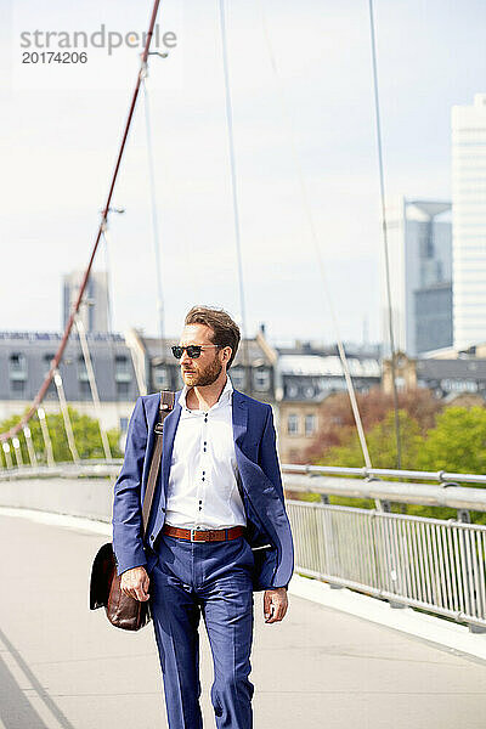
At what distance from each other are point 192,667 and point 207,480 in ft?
1.72

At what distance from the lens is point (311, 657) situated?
7.26 metres

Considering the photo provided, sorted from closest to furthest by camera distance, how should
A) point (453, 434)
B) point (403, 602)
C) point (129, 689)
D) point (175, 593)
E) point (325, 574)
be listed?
point (175, 593) < point (129, 689) < point (403, 602) < point (325, 574) < point (453, 434)

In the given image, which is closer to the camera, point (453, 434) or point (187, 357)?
point (187, 357)

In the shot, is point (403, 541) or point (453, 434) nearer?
point (403, 541)

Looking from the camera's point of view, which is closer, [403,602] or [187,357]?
[187,357]

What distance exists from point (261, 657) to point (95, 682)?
3.34 feet

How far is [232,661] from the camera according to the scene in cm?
407

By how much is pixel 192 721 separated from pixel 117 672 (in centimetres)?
275

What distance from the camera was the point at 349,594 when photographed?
9695 mm

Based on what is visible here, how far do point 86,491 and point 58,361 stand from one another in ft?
49.7

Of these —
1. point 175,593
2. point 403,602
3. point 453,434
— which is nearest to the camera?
point 175,593

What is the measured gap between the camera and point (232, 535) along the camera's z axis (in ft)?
13.9

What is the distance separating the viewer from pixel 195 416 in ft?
14.3

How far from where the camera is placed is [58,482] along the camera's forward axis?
22.6 m

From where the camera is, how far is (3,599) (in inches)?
396

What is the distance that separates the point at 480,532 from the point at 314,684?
1514 mm

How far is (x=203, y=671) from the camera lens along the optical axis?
6844 mm

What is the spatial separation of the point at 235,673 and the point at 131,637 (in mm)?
4271

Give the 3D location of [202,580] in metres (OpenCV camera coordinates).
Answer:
(-0.11, 0.60, 4.17)

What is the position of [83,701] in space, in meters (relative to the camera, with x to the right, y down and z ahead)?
(-0.64, 1.36, 6.09)

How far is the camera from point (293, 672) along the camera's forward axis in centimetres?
682

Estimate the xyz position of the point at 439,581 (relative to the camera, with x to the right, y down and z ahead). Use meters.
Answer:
(1.06, 1.17, 8.16)
